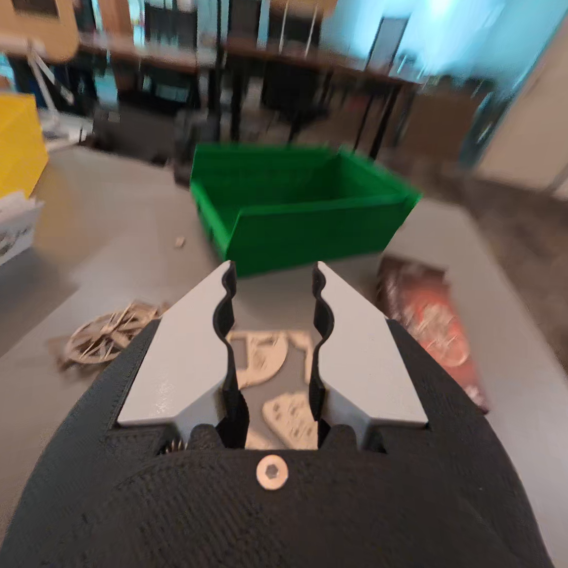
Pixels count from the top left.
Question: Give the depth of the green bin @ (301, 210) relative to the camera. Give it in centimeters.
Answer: Approximately 30.7 cm.

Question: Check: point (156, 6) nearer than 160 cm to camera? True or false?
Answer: False.

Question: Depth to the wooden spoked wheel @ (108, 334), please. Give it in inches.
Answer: Approximately 9.4 in.

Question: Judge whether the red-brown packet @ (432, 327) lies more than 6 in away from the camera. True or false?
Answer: True.

